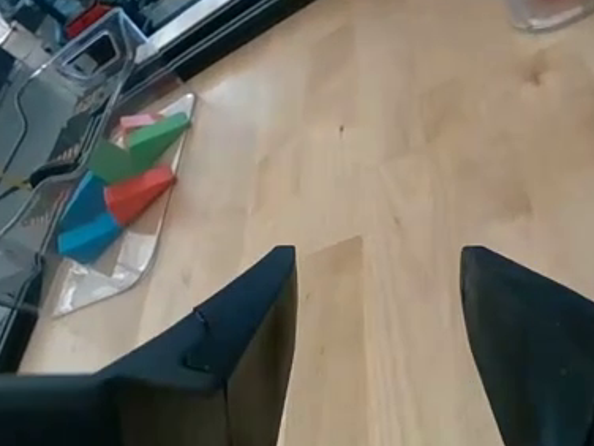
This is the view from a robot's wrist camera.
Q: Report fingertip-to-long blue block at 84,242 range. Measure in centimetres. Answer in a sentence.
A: The long blue block at 84,242 lies roughly 41.2 centimetres from the fingertips.
